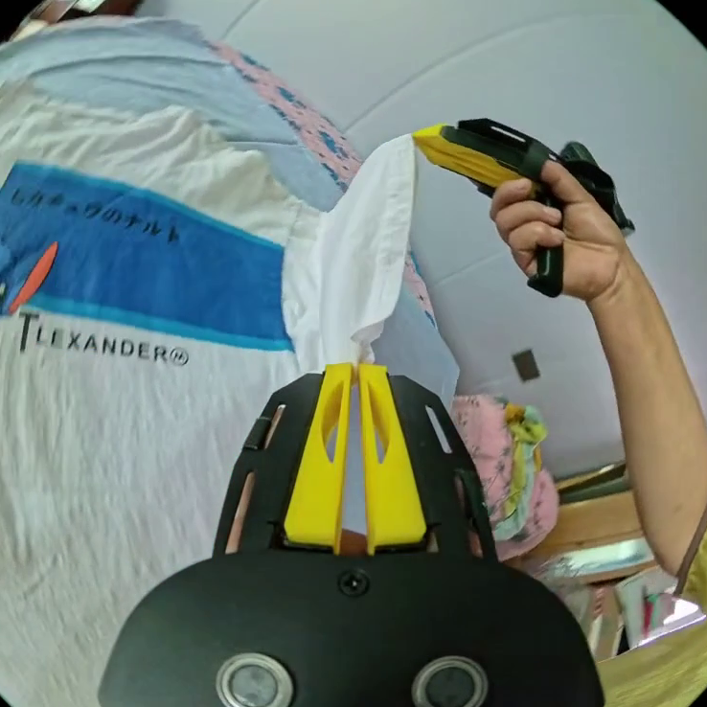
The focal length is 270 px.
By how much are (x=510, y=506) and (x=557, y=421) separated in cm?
81.3

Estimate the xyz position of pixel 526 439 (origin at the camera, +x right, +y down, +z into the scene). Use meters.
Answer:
(0.779, 0.373, 1.030)

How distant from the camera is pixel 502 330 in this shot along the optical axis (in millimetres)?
1158

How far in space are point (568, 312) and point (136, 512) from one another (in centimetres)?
143.4

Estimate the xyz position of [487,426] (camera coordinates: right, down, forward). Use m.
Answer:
(0.623, 0.333, 1.140)

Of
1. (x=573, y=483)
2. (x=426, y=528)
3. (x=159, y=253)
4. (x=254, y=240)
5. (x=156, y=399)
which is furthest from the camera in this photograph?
(x=573, y=483)

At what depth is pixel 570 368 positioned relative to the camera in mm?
1150

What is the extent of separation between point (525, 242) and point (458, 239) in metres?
0.891

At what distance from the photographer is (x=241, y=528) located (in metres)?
0.057

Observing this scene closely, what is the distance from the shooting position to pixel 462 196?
84.3 centimetres

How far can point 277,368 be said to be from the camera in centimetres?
25.2

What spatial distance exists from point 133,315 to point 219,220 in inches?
6.13

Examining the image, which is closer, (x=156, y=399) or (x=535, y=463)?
(x=156, y=399)

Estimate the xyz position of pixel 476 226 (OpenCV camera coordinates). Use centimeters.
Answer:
(45.9, -48.1, 89.9)

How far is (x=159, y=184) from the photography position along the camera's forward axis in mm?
231

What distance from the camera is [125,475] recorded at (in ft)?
0.426

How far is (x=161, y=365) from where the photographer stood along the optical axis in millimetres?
177

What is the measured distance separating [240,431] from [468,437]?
45.82 inches

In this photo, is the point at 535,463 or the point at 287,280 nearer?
the point at 287,280

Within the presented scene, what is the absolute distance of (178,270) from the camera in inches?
8.40

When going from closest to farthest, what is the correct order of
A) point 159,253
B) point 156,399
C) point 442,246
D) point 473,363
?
1. point 156,399
2. point 159,253
3. point 442,246
4. point 473,363

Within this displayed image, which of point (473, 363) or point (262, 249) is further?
point (473, 363)

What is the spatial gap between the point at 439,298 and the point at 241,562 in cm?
120.9
